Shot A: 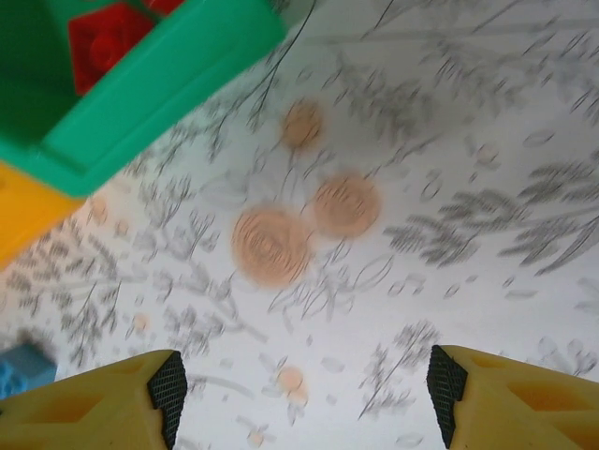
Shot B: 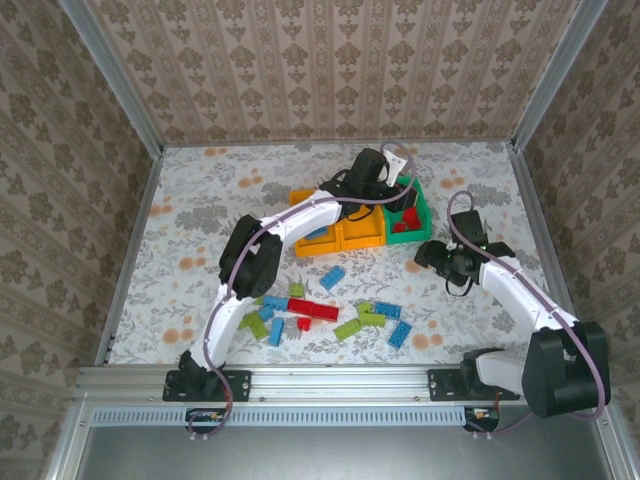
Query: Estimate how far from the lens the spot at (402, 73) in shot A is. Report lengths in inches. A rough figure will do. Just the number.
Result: 5
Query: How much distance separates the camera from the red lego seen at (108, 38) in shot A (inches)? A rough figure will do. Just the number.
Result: 6
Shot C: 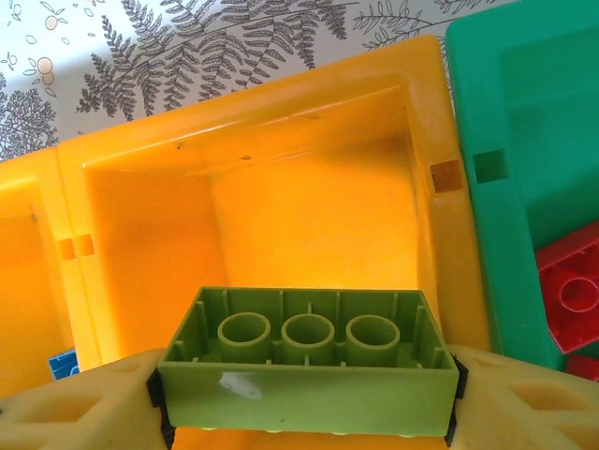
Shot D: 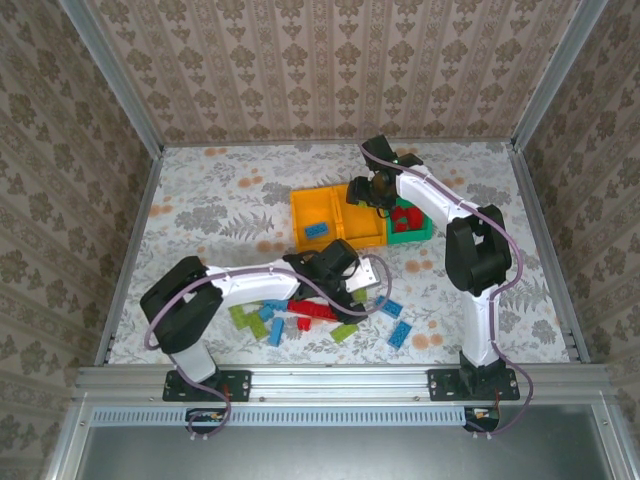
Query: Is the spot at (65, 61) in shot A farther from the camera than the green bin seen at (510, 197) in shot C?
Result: Yes
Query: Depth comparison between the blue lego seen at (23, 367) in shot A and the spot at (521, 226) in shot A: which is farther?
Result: blue lego seen at (23, 367) in shot A
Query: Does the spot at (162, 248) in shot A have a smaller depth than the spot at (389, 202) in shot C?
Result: No
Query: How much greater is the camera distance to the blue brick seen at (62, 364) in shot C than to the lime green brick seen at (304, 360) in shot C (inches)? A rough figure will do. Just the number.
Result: 5
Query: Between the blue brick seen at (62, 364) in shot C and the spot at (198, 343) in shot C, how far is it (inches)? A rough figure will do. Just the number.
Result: 6
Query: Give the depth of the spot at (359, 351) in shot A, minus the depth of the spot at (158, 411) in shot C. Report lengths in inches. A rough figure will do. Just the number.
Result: 3
